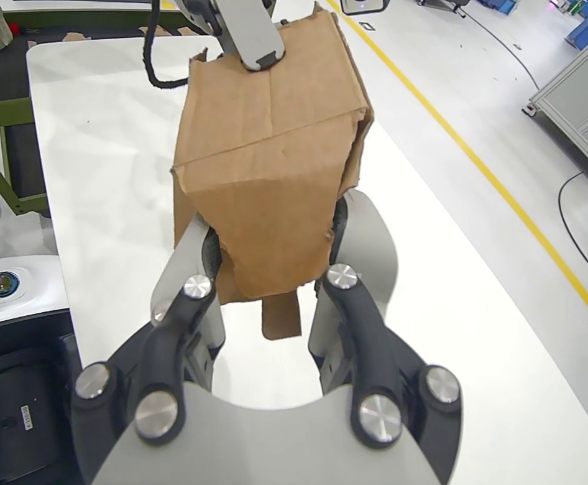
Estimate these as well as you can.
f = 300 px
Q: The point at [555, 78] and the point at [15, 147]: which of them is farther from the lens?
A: The point at [555, 78]
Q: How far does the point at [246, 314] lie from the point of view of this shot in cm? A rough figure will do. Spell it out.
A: Thirty-seven centimetres
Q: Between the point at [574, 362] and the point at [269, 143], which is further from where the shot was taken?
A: The point at [574, 362]
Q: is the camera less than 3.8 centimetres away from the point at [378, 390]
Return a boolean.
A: False
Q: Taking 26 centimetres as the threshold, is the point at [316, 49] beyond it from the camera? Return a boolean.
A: False
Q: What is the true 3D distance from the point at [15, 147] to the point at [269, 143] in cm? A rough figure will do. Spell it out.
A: One hundred four centimetres
